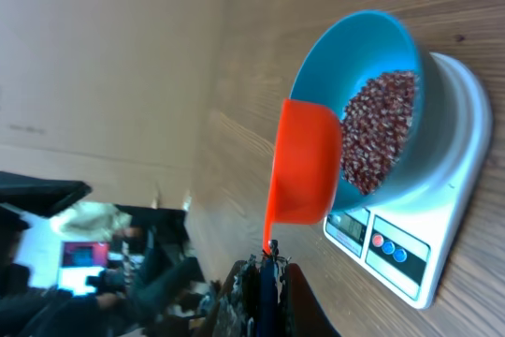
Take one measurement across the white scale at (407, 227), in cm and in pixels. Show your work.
True span: about 19.5 cm
Edge pixels: (370, 273), (486, 93)
Apparent span = sqrt((486 - 370)^2 + (273 - 93)^2) = 214 px
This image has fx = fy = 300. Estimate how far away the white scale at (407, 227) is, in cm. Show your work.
Distance from the camera = focal length * true span / apparent span = 300 * 19.5 / 214 = 27.3 cm
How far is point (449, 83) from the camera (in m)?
0.224
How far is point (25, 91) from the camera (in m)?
0.764
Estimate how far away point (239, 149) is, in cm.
71.4
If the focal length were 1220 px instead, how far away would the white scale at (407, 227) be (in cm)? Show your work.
Distance from the camera = focal length * true span / apparent span = 1220 * 19.5 / 214 = 111.2 cm
